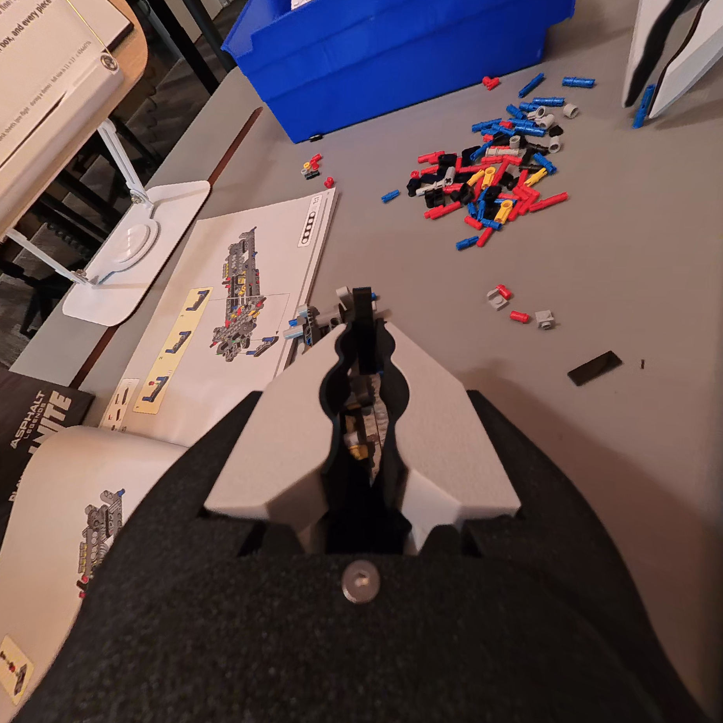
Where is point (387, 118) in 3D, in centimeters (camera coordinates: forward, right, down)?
(33.2, 2.8, -25.6)

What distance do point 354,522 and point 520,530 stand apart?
0.13 m

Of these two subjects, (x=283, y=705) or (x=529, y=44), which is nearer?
(x=283, y=705)

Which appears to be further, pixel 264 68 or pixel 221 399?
pixel 264 68

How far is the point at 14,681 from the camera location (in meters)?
0.22

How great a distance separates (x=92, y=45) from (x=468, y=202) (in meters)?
0.37

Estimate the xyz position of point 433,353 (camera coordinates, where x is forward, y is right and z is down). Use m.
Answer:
(0.204, 0.047, -0.005)

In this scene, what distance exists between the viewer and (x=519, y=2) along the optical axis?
0.24 metres

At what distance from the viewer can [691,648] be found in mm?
115

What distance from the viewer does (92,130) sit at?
11.93 inches

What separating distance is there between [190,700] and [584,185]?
29.3cm

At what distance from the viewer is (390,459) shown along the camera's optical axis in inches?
3.00

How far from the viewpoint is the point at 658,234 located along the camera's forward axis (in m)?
0.18

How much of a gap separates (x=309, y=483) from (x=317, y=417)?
0.02 m

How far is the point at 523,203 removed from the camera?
0.22 m

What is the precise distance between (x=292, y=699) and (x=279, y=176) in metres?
0.42

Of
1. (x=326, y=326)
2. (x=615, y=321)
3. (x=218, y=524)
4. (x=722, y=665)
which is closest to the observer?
(x=218, y=524)

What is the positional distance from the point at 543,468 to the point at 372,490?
0.391 ft

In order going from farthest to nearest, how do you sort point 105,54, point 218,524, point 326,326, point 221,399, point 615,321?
point 105,54, point 221,399, point 326,326, point 615,321, point 218,524

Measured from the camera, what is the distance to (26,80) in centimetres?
26.7

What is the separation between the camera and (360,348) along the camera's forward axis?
0.14 metres

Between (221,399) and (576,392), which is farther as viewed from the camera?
(221,399)

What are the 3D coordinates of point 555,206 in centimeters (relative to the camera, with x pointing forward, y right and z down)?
(21.3, 13.2, -10.6)
